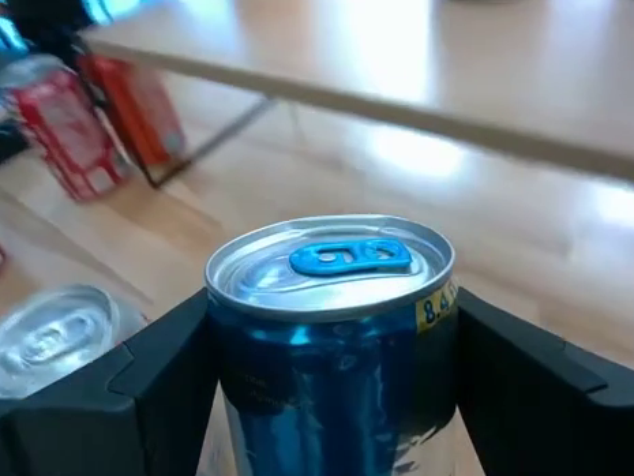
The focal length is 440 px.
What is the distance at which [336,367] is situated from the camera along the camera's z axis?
75mm

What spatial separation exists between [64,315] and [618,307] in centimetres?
29.0

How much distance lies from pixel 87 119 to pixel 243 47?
0.209 meters

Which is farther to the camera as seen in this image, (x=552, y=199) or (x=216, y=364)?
(x=552, y=199)

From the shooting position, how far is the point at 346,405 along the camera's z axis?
77mm

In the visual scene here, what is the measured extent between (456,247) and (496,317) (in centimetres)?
23.8

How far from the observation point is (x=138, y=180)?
17.45 inches

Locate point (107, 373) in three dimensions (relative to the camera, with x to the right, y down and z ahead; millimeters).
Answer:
(-31, 20, 64)

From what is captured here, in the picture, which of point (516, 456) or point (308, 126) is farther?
point (308, 126)

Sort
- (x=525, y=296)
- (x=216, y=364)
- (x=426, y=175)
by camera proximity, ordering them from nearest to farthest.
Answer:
1. (x=216, y=364)
2. (x=525, y=296)
3. (x=426, y=175)

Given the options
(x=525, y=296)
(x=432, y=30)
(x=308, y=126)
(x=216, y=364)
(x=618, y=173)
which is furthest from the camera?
(x=308, y=126)

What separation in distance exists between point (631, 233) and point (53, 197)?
1.660 feet

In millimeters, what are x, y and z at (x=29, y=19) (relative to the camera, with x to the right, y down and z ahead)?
(-241, -183, 359)

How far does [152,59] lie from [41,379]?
0.208 metres

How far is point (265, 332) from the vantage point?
0.076 metres

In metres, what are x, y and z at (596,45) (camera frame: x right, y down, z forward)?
(0.116, -0.080, 0.187)

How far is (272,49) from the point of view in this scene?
0.242 metres

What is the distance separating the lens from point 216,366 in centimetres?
9.4

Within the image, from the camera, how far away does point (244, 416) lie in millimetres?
85

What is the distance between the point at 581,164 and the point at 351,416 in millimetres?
124

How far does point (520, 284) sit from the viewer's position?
28.6 cm

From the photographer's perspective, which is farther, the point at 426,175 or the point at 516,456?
the point at 426,175

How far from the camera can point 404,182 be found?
1.228ft
